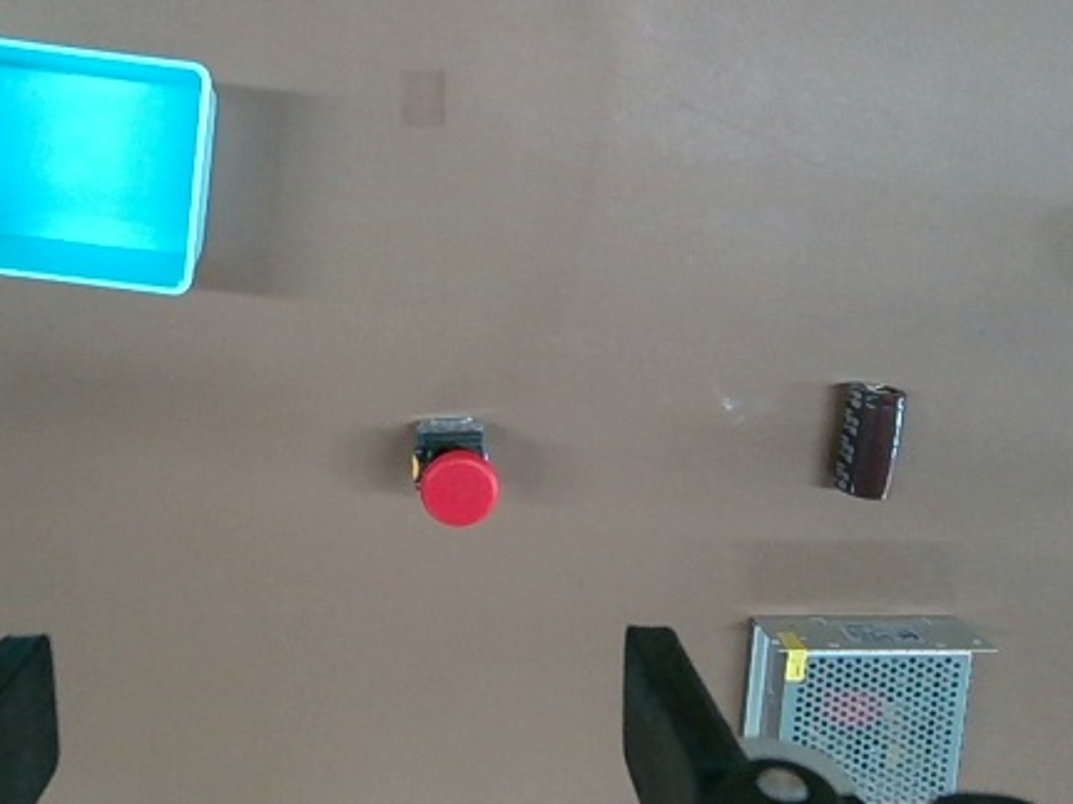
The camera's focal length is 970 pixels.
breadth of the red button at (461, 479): 3.8 cm
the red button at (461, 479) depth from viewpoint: 47.4 cm
